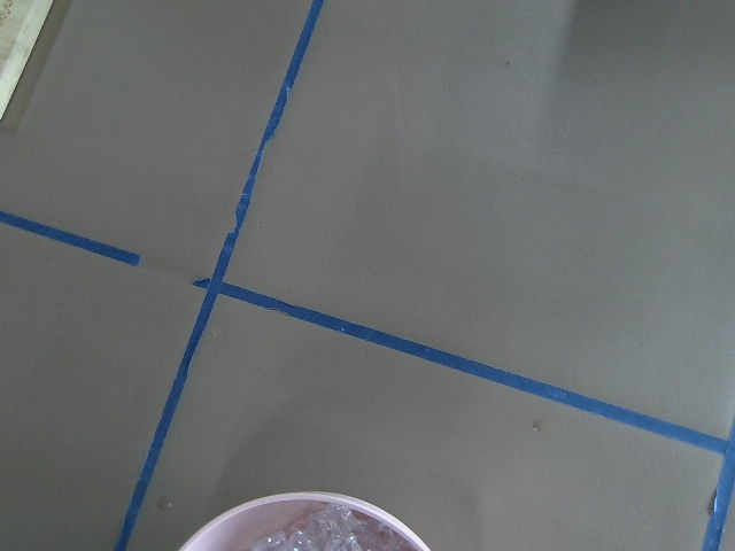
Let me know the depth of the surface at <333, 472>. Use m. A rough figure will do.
About 0.40 m.

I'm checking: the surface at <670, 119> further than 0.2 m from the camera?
Yep.

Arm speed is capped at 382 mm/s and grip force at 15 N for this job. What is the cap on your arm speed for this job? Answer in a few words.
382 mm/s

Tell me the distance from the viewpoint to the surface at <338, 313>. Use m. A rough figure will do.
About 0.42 m.

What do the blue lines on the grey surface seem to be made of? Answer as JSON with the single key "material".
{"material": "adhesive tape"}

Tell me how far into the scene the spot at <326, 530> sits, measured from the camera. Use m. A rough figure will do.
About 0.36 m.

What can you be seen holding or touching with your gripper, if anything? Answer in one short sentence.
Nothing can be seen held or touched, as my gripper's fingers aren't in view.

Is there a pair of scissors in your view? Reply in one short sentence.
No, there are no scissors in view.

